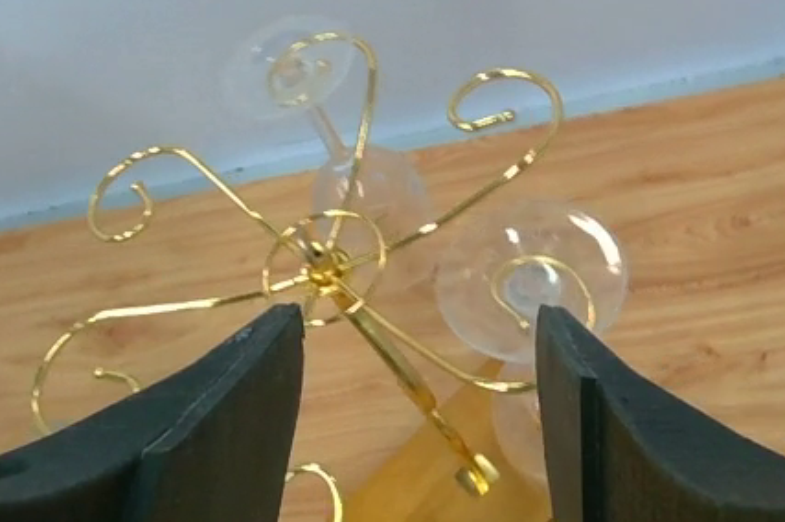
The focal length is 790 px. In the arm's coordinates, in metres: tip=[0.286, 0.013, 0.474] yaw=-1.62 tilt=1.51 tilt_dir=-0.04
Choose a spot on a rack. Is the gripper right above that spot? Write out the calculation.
Rack: pixel (324, 260)
Where the gripper would land: below the image
Gap right in the image ≈ -0.080 m
Gap up in the image ≈ 0.113 m
Image right, in the arm's axes = (cos(yaw), sin(yaw)) = (cos(-1.62), sin(-1.62)) = (-0.049, -0.999)
Image up, in the arm's axes = (-sin(yaw), cos(yaw)) = (0.999, -0.049)
Move = gap right × image right + gap up × image up = -0.080 × (-0.049, -0.999) + 0.113 × (0.999, -0.049) = (0.117, 0.074) m
New position = tip + move = (0.286, 0.013) + (0.117, 0.074) = (0.403, 0.087) m
Distance to move = √(0.117² + 0.074²) = 0.138 m
Lined up (within 0.02 m)? 0.138 ≥ 0.02, so no
